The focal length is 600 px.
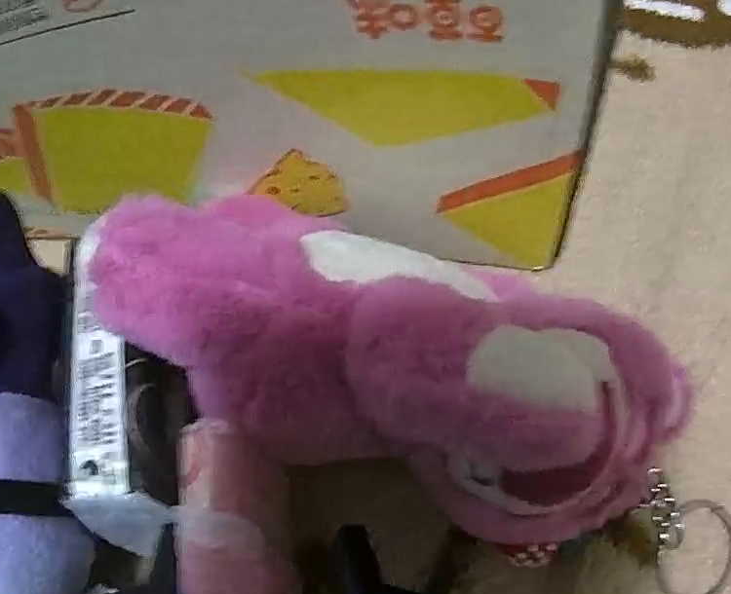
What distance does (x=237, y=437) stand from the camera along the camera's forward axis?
0.101 meters

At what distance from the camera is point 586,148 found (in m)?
0.115

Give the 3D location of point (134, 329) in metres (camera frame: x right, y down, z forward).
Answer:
(-0.042, 0.005, 0.103)

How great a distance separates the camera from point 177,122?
124mm

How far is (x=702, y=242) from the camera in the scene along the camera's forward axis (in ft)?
0.504

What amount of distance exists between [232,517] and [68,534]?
35mm

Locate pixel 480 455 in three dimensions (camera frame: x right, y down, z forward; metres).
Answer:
(0.018, 0.023, 0.088)

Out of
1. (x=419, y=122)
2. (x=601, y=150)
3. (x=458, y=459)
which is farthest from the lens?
(x=601, y=150)

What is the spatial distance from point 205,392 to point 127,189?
76mm

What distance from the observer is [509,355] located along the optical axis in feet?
0.265

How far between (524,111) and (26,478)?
0.115 m

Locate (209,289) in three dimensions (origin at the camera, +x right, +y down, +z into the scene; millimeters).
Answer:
(-26, -1, 99)

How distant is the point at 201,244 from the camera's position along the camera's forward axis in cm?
10.1

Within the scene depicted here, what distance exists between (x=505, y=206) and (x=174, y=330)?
79 mm

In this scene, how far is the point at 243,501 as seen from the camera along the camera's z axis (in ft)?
0.313

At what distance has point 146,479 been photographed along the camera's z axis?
9.8 centimetres

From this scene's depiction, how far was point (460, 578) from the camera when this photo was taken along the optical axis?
122mm

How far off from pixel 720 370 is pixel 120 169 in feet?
0.532

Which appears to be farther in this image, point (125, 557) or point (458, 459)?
point (125, 557)

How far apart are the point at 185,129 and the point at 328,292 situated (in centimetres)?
5.6

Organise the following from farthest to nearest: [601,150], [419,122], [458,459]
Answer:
[601,150] → [419,122] → [458,459]

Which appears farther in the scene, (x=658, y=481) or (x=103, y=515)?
(x=658, y=481)
